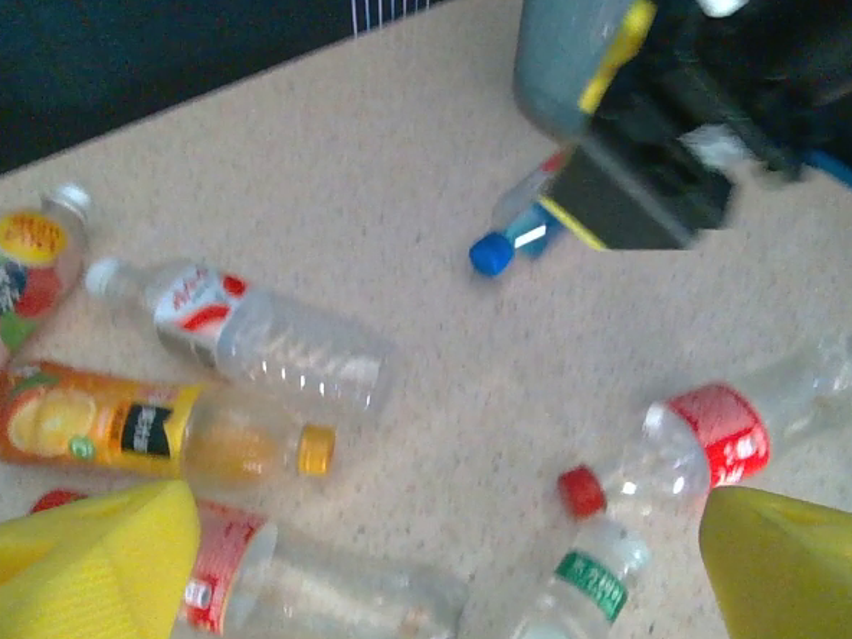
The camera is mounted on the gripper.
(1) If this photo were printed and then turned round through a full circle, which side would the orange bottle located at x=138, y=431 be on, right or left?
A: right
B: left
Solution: B
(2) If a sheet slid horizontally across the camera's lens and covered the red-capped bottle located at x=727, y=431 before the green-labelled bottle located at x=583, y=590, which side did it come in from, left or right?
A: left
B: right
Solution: B
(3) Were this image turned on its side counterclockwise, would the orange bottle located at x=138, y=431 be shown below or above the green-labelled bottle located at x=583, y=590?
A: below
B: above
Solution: A
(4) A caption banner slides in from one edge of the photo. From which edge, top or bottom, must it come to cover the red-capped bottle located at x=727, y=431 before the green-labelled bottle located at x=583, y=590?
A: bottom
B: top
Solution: B
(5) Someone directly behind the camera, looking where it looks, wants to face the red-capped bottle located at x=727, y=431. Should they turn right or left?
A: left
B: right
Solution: B
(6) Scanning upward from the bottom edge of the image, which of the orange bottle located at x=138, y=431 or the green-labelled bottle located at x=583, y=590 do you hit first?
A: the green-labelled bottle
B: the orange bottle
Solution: A
